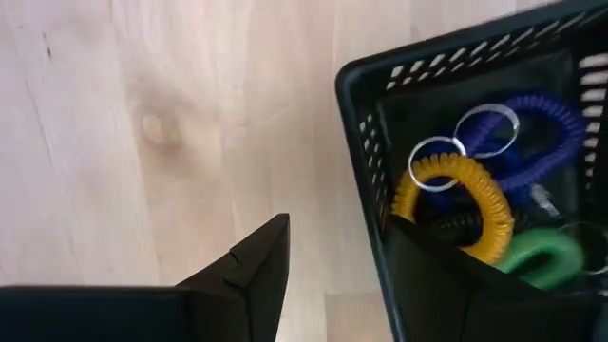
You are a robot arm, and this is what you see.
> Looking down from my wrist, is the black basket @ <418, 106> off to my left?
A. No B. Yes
A
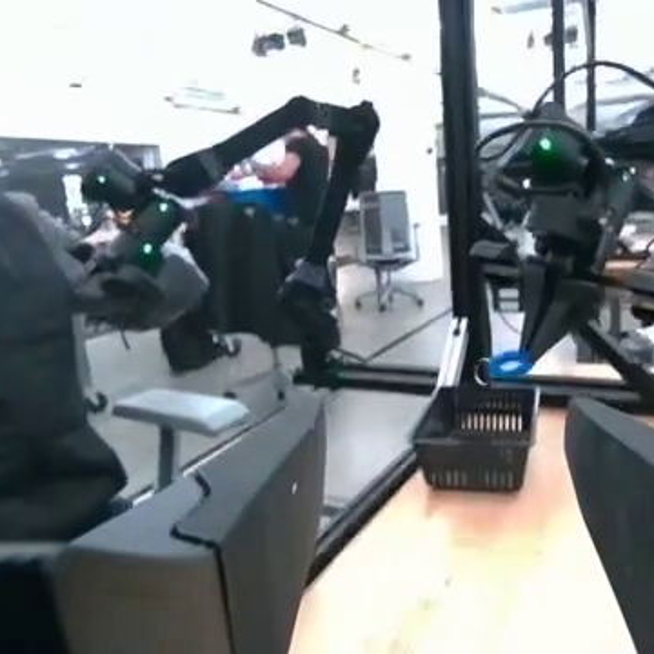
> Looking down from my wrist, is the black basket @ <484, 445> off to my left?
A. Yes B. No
B
